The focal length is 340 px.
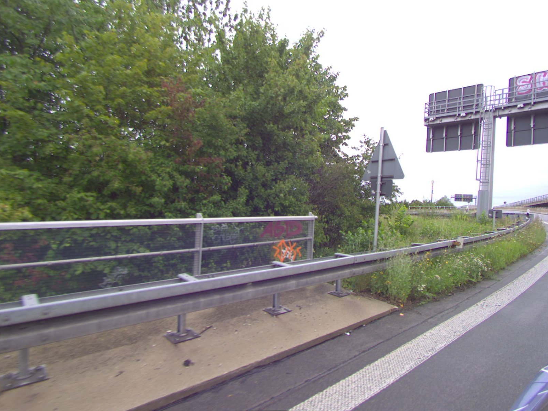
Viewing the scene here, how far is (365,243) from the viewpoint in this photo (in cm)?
740

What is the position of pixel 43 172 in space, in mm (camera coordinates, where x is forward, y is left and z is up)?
(5114, 3433, 474)

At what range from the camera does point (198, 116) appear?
497cm

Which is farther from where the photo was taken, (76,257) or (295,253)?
(295,253)

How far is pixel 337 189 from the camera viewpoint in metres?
9.48

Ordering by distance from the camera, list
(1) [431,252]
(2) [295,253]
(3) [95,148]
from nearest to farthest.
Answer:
(3) [95,148] → (1) [431,252] → (2) [295,253]

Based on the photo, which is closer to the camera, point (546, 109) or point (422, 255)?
point (422, 255)

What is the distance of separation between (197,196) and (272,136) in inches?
79.5

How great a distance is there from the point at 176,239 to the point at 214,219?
0.70m

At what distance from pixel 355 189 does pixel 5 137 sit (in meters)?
8.13

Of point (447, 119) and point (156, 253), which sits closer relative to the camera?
point (156, 253)

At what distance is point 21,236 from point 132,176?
1.64 meters

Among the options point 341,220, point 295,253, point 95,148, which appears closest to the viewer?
point 95,148

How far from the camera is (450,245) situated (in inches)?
243

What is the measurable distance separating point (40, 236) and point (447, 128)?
25641mm

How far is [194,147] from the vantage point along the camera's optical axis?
226 inches

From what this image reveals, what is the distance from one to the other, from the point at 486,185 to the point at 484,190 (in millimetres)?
528

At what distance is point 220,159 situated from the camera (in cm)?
536

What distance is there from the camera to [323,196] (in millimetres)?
8716

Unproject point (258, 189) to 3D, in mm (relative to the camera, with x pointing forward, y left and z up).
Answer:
(6719, 298, 307)

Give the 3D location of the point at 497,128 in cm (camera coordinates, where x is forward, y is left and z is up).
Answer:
(2142, -1423, 469)

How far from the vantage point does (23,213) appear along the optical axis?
4.13 metres

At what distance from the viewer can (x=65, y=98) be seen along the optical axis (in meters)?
4.68
